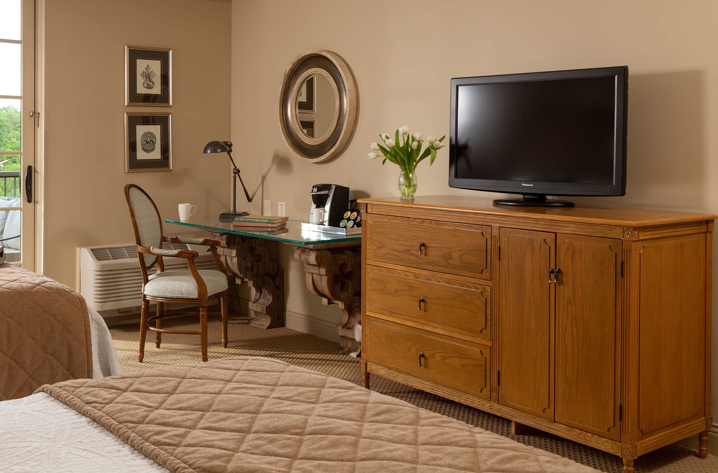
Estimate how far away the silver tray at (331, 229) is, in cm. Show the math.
Endpoints: (301, 226), (361, 231)
Real span ≈ 34.6 cm
Span in pixels = √((361 - 301)² + (231 - 226)²) = 60 px
Focal length ≈ 650 px
Depth = focal length × real span / span in pixels = 650 × 34.6 / 60 = 374.8 cm
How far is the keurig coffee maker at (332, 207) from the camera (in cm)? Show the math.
Endpoints: (329, 183), (329, 226)
Real span ≈ 25.0 cm
Span in pixels = 226 - 183 = 43 px
Depth = focal length × real span / span in pixels = 650 × 25.0 / 43 = 377.9 cm
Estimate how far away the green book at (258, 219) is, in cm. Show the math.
Endpoints: (235, 218), (288, 220)
Real span ≈ 31.4 cm
Span in pixels = √((288 - 235)² + (220 - 218)²) = 53 px
Depth = focal length × real span / span in pixels = 650 × 31.4 / 53 = 385.1 cm
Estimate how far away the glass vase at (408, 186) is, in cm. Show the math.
Endpoints: (408, 167), (406, 201)
Real span ≈ 17.3 cm
Span in pixels = √((408 - 406)² + (201 - 167)²) = 34 px
Depth = focal length × real span / span in pixels = 650 × 17.3 / 34 = 330.7 cm
